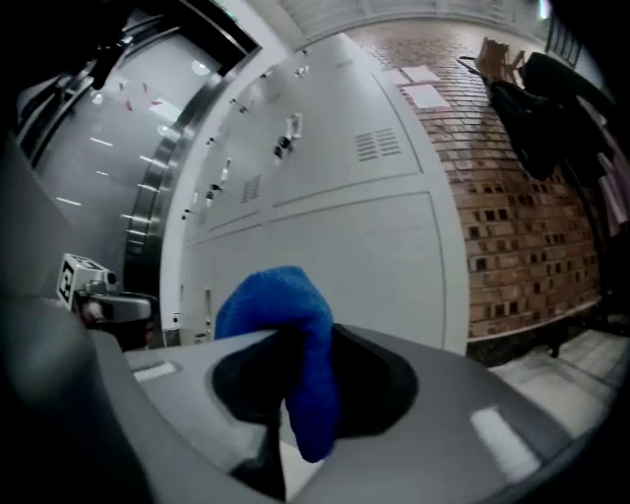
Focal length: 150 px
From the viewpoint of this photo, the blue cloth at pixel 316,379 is 8.8 cm away.
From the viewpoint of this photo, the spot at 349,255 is 19.8 cm away.
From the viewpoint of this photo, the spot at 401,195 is 17.6 cm away.
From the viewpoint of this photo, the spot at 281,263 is 25.1 cm away.
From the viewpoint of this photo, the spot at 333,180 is 23.0 cm away.
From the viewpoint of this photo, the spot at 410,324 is 14.8 cm away.
